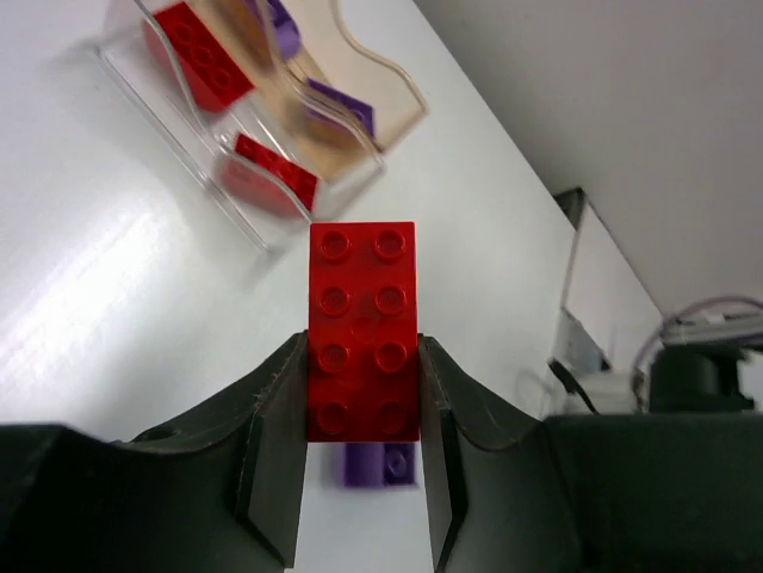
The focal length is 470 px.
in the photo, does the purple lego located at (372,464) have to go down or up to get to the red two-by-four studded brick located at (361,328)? up
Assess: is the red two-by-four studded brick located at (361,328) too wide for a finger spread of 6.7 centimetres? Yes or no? no
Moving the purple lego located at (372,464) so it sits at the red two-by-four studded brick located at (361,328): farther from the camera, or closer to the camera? closer
